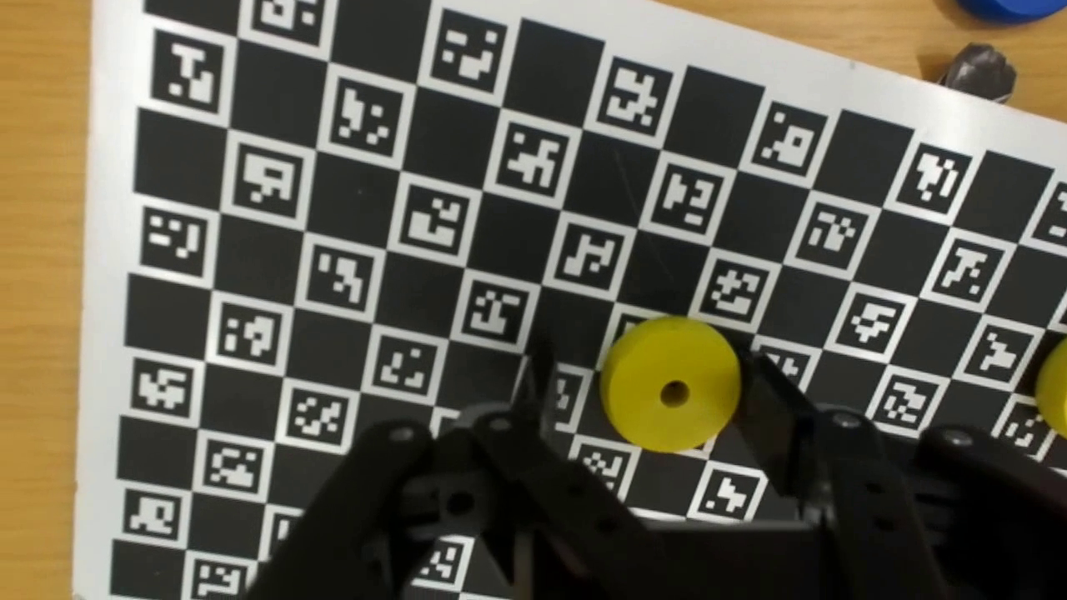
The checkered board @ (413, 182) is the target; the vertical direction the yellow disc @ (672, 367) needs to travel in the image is up.
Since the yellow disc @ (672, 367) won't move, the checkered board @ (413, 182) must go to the right in the image to meet it.
